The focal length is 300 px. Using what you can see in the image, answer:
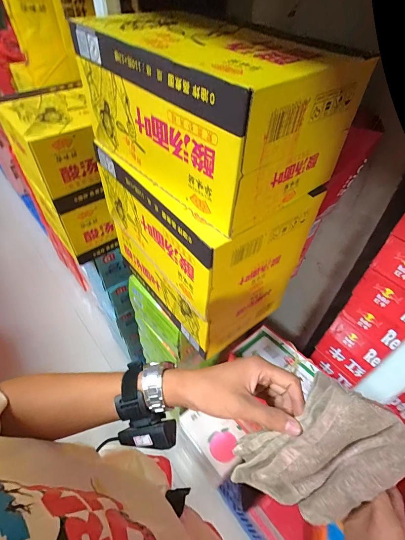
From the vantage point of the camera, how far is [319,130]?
1.391 ft

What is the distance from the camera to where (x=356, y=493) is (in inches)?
12.26

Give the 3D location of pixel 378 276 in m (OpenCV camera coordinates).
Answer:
(0.399, 0.015, 0.671)

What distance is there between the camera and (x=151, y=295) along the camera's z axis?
835 millimetres

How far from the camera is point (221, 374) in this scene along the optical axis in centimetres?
34.1

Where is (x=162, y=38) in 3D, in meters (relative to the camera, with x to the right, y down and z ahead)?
(-0.056, -0.324, 0.413)

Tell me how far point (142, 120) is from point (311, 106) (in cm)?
24.0

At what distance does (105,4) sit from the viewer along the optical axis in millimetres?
597

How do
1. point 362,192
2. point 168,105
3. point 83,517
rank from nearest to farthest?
1. point 83,517
2. point 168,105
3. point 362,192

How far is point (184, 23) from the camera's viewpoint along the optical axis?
462 mm

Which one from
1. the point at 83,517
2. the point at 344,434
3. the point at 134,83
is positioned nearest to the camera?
the point at 83,517

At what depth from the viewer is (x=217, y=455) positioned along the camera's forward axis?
107.8cm

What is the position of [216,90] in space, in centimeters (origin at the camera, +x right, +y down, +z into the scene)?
(1.5, -19.3, 31.7)

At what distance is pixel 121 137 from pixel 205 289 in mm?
310

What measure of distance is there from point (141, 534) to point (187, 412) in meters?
0.901

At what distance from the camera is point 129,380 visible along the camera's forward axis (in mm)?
359

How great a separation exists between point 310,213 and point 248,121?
0.971ft

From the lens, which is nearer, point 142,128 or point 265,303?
point 142,128

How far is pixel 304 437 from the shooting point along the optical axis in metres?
0.302

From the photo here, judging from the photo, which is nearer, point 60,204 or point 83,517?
point 83,517

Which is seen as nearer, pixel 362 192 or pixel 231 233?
pixel 231 233

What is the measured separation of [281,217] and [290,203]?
0.026m

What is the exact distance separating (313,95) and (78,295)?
2.207 meters
